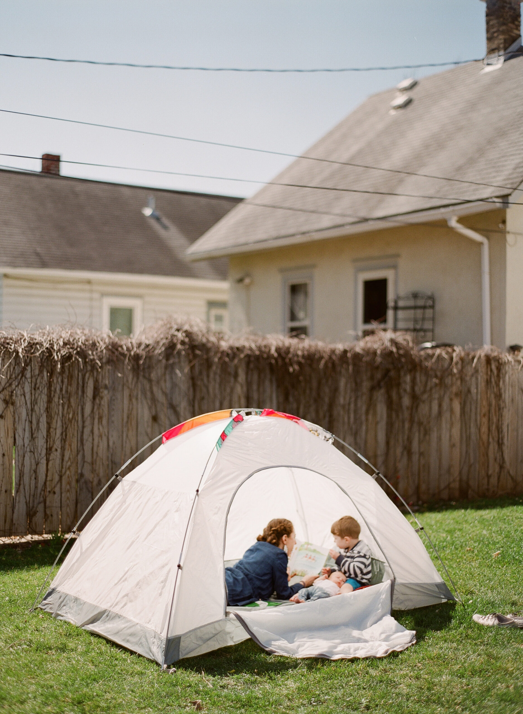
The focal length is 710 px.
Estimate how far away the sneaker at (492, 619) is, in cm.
502.0
